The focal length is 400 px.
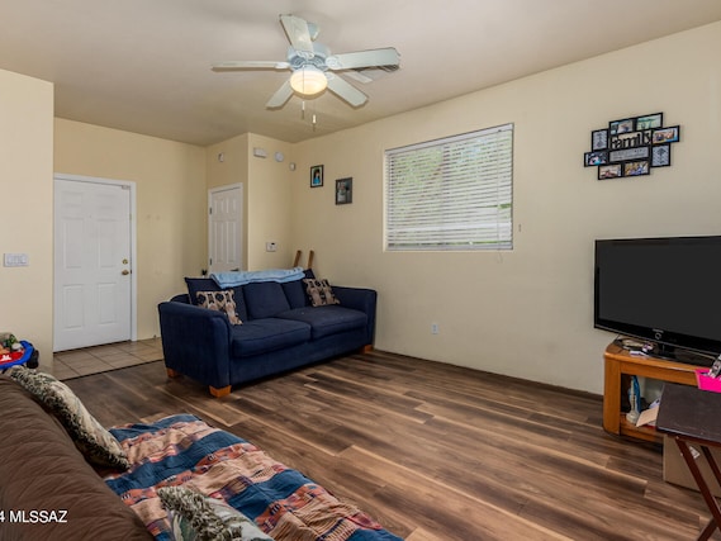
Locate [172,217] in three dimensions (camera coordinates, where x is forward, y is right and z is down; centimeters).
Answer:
(557, -259, -74)

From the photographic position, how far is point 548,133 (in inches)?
132

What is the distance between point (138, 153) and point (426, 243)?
388 centimetres

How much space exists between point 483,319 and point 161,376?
3.08 m

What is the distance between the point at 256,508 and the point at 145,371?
3.30 meters

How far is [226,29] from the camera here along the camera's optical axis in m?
2.75

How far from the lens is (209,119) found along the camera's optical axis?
15.0 ft

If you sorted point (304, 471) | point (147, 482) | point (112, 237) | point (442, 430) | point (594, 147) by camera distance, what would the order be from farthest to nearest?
1. point (112, 237)
2. point (594, 147)
3. point (442, 430)
4. point (304, 471)
5. point (147, 482)

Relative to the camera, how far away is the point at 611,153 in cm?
301

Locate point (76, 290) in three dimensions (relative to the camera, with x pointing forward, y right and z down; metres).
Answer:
(4.77, -3.35, 0.24)

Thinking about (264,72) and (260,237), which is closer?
(264,72)

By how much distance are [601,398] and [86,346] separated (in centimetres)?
548

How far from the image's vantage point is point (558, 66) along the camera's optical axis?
3.27 meters

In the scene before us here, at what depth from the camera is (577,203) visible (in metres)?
3.20

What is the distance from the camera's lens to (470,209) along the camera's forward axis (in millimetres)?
3923

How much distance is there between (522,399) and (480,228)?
5.24 ft

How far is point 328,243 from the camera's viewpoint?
204 inches

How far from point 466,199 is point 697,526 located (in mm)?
2909

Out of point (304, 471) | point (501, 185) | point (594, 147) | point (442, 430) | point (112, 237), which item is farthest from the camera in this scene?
point (112, 237)

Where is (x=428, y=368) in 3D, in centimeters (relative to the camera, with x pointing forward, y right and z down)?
(398, 68, 97)

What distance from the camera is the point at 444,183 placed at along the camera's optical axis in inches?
162

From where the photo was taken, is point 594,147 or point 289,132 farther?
point 289,132

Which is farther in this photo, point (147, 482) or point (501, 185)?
point (501, 185)
